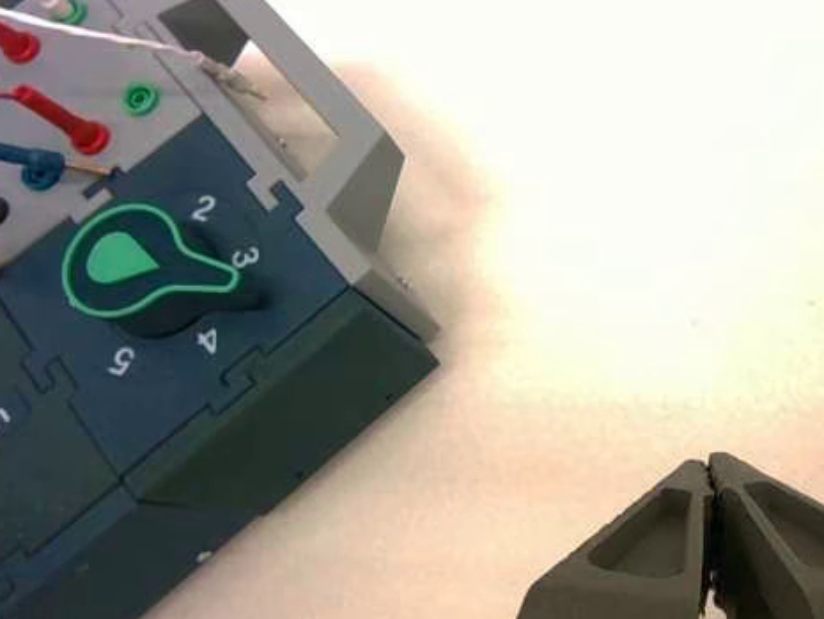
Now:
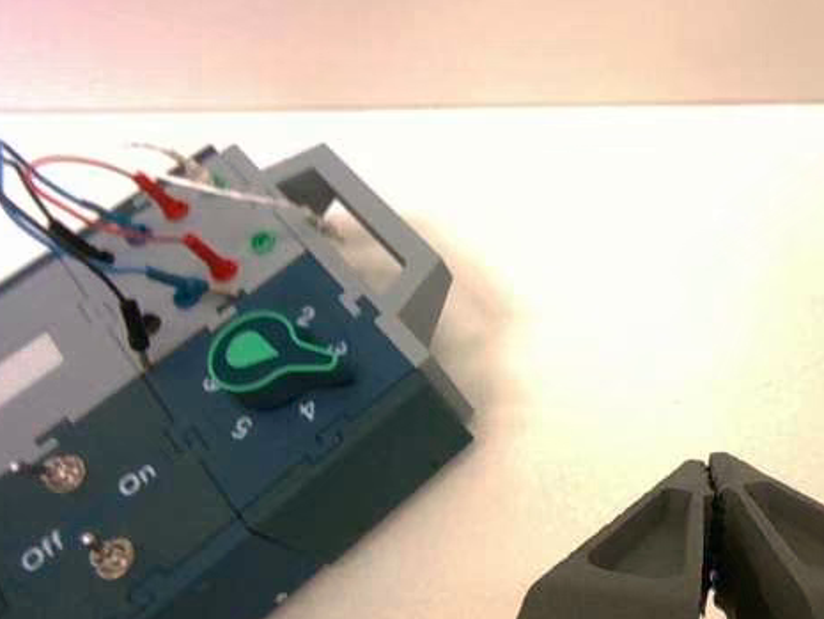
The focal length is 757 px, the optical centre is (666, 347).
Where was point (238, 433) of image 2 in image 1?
[116, 368]
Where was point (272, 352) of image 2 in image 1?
[150, 262]
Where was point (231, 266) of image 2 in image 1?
[99, 133]
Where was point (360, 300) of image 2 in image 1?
[276, 188]
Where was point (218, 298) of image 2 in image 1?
[84, 178]
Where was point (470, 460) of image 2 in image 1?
[437, 388]
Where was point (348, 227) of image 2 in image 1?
[264, 77]
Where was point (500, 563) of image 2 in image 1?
[474, 516]
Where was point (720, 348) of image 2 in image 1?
[751, 253]
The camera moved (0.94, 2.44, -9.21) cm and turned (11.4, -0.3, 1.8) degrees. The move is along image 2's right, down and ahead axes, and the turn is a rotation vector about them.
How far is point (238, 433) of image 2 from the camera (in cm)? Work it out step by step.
Match in image 1: (116, 368)
Lens distortion: small
Corrected for the turn = (116, 368) rotated by (-11.4, 0.3, -1.8) degrees = (110, 539)
Shift in x = 110 - 238 = -128 px
Pixels from centre = 110 - 666 = -556 px
Depth = (focal length * move right - pixels from centre * move ahead) / shift = (757 * 0.94 - (-556) * (-9.21)) / (-128) = (711.58 - 5120.76) / (-128) = -4409.18 / (-128) = 34.4 cm
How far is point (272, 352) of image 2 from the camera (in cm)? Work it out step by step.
Match in image 1: (150, 262)
Lens distortion: small
Corrected for the turn = (150, 262) rotated by (-11.4, 0.3, -1.8) degrees = (156, 429)
Shift in x = 156 - 272 = -116 px
Pixels from centre = 156 - 666 = -510 px
Depth = (focal length * move right - pixels from centre * move ahead) / shift = (757 * 0.94 - (-510) * (-9.21)) / (-116) = (711.58 - 4697.1) / (-116) = -3985.52 / (-116) = 34.4 cm
